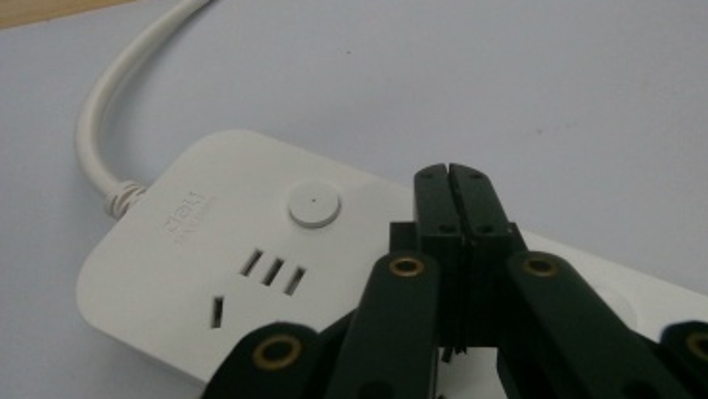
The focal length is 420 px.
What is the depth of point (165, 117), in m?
0.173
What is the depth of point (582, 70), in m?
0.210
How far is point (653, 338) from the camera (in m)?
0.103
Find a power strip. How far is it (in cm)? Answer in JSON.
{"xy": [244, 248], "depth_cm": 11.0}
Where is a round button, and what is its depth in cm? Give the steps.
Position in the image: (315, 196)
Edges: (288, 204), (340, 204)
Size in pixels = 340 - 288 = 52 px
Actual size ≈ 1.4 cm
Depth = focal length × actual size / size in pixels = 420 × 1.4 / 52 = 11.3 cm
